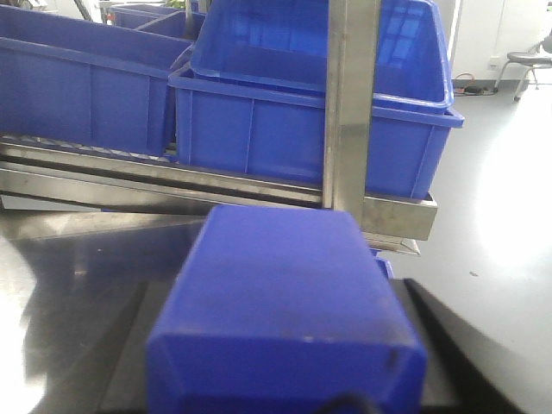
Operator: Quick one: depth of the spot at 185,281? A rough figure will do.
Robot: 8 centimetres
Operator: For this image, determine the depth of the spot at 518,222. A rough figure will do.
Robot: 206 centimetres
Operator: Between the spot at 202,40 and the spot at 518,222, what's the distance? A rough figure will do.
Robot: 190 centimetres
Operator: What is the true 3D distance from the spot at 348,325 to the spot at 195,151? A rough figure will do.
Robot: 68 centimetres
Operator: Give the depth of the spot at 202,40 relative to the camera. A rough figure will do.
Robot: 72 centimetres
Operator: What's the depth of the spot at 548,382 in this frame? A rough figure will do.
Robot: 7 centimetres
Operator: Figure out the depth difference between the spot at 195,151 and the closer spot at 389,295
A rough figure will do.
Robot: 65 centimetres
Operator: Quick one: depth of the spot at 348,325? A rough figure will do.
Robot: 7 centimetres
